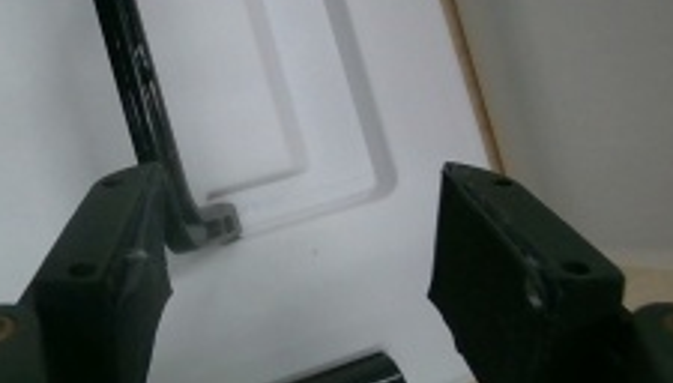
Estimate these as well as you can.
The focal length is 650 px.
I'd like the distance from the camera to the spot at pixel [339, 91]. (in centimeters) 22 cm
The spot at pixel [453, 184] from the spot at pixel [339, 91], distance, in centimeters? 13 cm
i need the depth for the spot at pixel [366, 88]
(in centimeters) 22 cm
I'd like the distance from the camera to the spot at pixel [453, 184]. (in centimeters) 10 cm
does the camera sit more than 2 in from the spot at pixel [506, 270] yes
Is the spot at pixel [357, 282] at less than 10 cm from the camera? no
